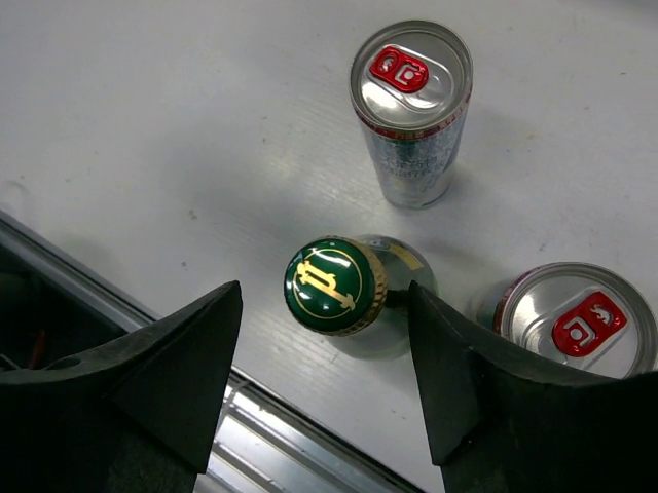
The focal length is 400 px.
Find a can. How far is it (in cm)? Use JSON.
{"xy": [412, 71], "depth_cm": 16.7}
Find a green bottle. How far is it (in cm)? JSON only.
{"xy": [345, 285], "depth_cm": 10.5}
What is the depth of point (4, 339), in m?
0.31
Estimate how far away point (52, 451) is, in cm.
5.8
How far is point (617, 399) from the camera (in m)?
0.04
